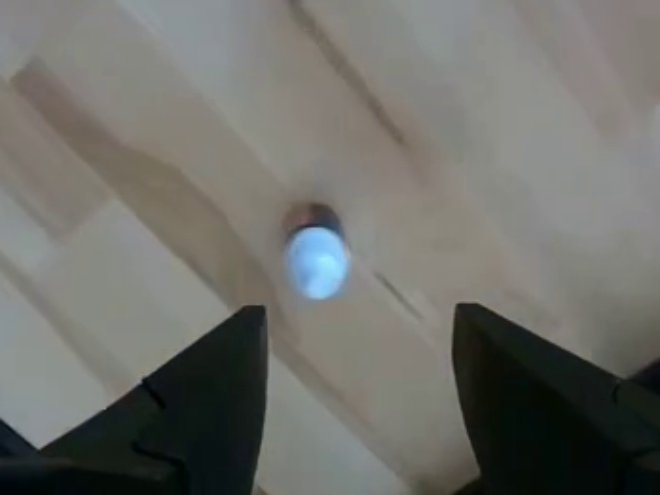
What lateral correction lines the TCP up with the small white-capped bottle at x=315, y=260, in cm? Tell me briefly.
1.1 centimetres left to line up with the small white-capped bottle at x=315, y=260.
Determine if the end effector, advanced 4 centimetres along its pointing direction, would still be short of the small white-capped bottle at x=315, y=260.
yep
